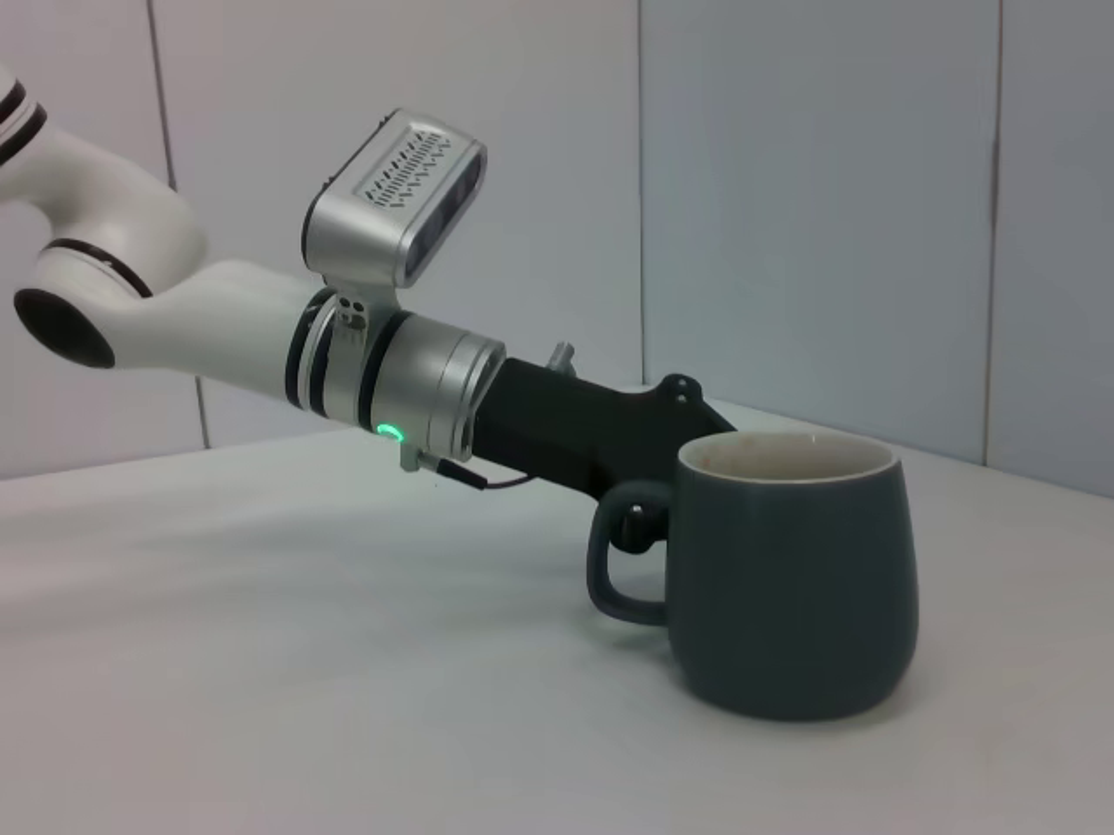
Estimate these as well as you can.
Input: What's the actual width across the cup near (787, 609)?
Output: 126 mm
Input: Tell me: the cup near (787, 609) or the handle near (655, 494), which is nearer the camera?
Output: the cup
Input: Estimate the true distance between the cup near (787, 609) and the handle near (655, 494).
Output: 80 mm
